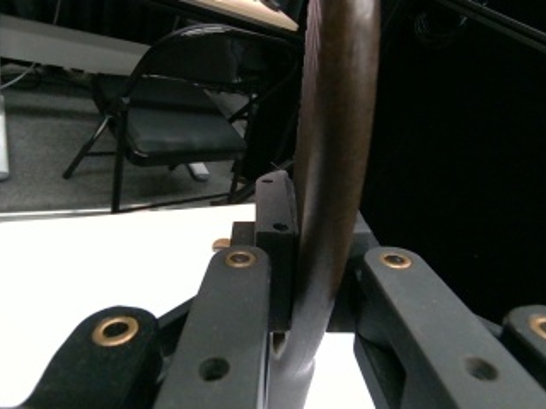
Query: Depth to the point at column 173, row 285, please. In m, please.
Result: The depth is 0.392m.
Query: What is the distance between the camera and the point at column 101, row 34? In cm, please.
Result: Estimated at 143.9cm.
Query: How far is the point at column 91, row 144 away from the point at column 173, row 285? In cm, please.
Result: Estimated: 92.2cm.
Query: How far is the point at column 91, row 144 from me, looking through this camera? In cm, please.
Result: Close to 114.4cm.
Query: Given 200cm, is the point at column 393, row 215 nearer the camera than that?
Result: yep
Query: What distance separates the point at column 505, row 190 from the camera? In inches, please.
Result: About 40.7in.
